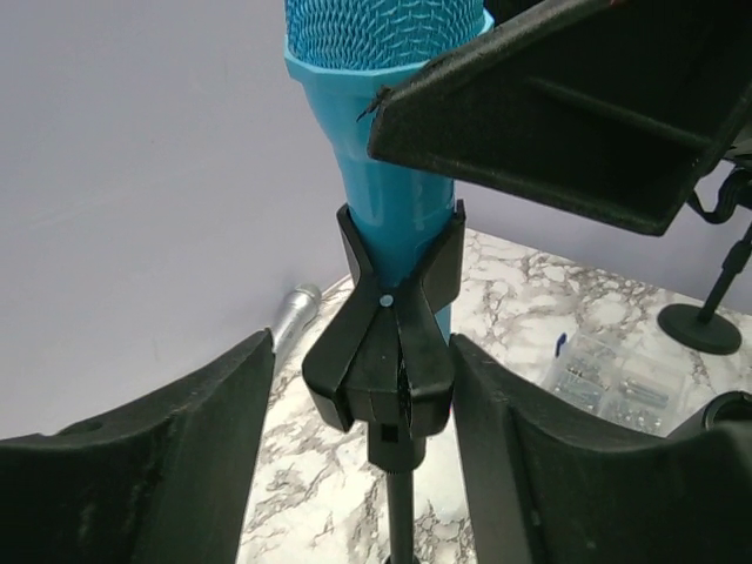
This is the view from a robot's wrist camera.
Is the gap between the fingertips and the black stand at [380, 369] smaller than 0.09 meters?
yes
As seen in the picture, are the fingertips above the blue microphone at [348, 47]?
No.
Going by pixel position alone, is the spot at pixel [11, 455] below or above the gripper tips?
In the camera image, the spot at pixel [11, 455] is below the gripper tips.
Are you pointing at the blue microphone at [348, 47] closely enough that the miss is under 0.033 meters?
no
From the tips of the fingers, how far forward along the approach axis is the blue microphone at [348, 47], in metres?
Still 0.024 meters.
